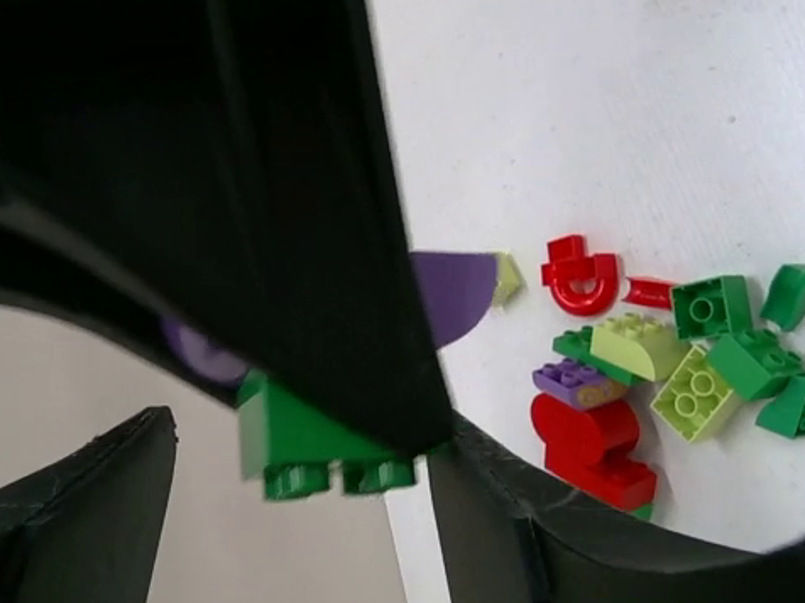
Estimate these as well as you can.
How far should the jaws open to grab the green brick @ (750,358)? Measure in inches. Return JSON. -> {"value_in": 1.4}
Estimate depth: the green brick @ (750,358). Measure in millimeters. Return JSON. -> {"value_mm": 326}
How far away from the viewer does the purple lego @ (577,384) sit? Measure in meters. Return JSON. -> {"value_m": 0.396}
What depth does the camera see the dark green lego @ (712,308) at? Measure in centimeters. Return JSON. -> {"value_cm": 34.9}
